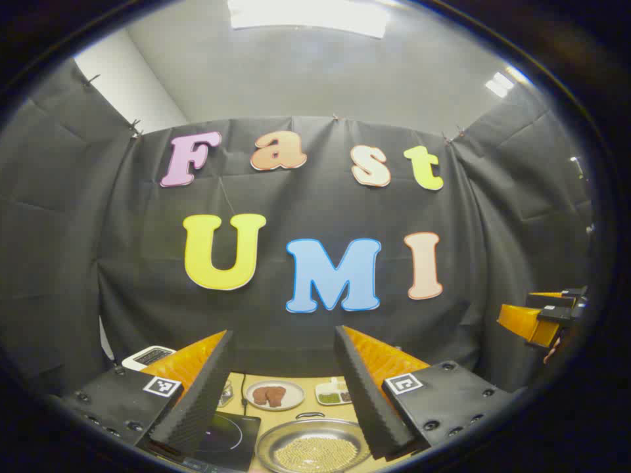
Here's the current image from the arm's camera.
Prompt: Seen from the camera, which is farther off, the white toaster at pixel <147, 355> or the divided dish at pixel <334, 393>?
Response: divided dish

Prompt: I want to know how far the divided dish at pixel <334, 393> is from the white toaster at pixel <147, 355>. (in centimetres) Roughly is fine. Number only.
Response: 71

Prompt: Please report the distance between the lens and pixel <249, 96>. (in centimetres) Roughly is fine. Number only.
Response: 199

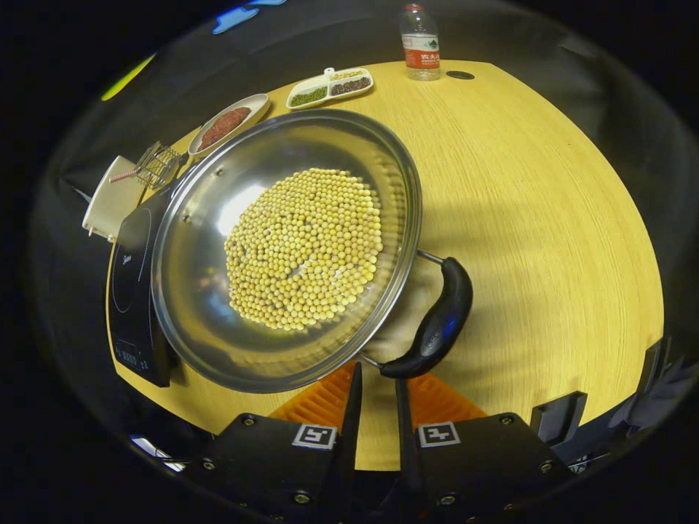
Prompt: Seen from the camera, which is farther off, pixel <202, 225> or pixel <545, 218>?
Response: pixel <202, 225>

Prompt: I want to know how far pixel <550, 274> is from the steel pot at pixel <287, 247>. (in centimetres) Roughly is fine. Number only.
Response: 25

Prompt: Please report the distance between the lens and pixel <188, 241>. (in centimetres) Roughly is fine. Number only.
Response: 24

